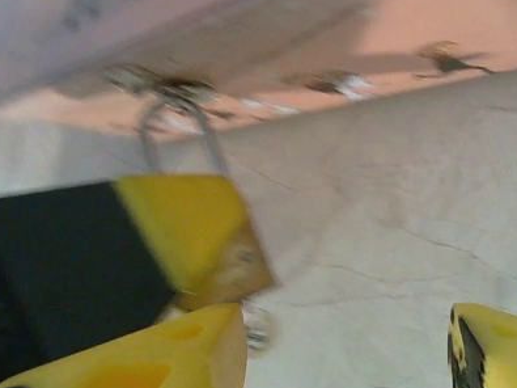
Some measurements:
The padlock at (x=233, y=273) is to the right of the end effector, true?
No.

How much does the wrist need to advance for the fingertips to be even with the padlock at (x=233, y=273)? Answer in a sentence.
The forward distance from the fingertips along the approach axis to the padlock at (x=233, y=273) is 52 millimeters.

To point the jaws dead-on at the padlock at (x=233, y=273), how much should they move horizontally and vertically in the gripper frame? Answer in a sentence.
The sideways and vertical offset from the gripper's axis to the padlock at (x=233, y=273) is 33 millimeters to the left and 32 millimeters down.

